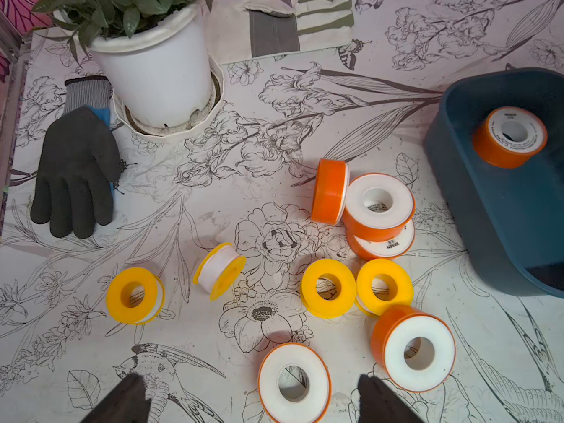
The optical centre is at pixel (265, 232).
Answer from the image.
Quick one: the orange roll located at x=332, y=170 relative to the gripper fingertips, in cm, axes x right, y down, z forward? (8.7, -11.4, 21.9)
the fingertips are the origin. camera axes are x right, y down, z forward. where is the sealing tape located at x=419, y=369, in cm? (15.8, 7.4, 17.4)
